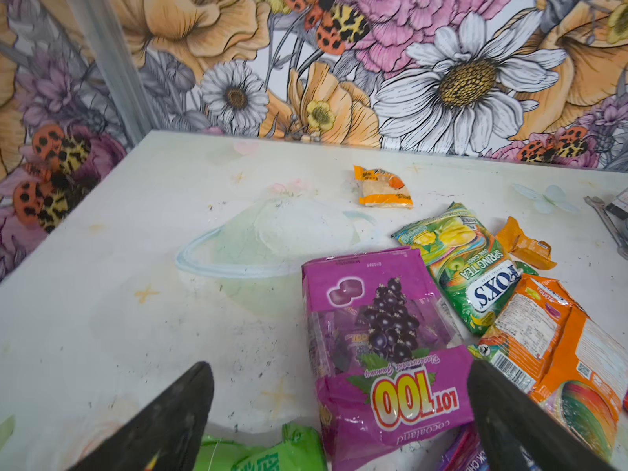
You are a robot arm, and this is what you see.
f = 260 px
With respect to the gripper tips, the lateral displacement of the green packet at (x=298, y=453) is 0.032 m to the left.
Compared with the fingertips, the berry packet at (x=389, y=355) sits off to the side by 0.040 m to the right.
In the end effector frame, the vertical misalignment between the approach axis and the green packet at (x=298, y=453) is 0.142 m down.
The camera is separated from the green packet at (x=298, y=453) by 0.197 m.
